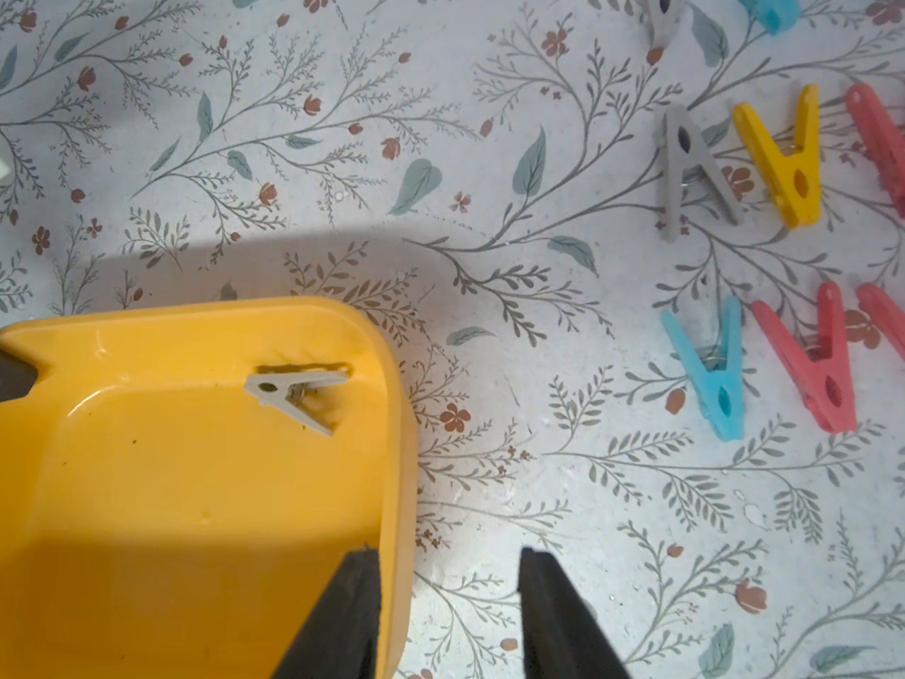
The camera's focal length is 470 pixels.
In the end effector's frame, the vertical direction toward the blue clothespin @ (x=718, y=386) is down.
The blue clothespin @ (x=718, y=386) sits 156 mm from the gripper's fingertips.
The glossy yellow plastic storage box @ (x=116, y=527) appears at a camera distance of 262 mm.
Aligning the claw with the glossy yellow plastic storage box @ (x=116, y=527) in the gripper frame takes 185 mm left and 129 mm down.
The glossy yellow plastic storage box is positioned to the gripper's left.
